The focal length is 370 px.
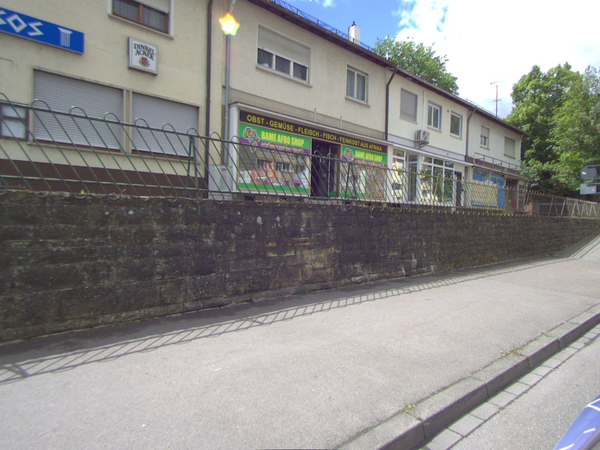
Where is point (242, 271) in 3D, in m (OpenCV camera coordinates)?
(-0.84, 0.66, 5.44)

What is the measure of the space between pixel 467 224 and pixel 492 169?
16388mm

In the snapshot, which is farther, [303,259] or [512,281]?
[512,281]

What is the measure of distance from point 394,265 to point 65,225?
6009 mm

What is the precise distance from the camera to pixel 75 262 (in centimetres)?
407

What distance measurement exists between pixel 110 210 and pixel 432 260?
7197 millimetres

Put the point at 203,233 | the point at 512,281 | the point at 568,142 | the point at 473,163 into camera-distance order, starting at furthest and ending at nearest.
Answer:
1. the point at 568,142
2. the point at 473,163
3. the point at 512,281
4. the point at 203,233

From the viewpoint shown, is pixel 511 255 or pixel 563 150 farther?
pixel 563 150

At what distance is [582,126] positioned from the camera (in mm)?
23562

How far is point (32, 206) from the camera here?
12.6 ft

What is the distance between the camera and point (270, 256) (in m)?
5.77

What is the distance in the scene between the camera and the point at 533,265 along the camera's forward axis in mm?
11031

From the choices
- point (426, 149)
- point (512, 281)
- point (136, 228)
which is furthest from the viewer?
point (426, 149)

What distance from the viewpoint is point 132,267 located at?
4.41 metres

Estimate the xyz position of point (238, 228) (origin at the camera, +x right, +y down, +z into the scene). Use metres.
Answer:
(-0.89, 0.06, 5.45)

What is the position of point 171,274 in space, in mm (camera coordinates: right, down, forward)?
(-1622, 605, 4718)

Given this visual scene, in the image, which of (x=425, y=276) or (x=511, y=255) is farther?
(x=511, y=255)

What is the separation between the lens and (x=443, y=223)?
376 inches

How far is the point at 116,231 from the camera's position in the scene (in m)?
4.36

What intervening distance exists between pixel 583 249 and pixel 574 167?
11.8 metres

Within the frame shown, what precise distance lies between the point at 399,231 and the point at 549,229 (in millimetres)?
10917

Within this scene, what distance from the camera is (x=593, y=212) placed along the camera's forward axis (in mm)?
21004

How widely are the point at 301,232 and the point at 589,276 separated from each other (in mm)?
8218
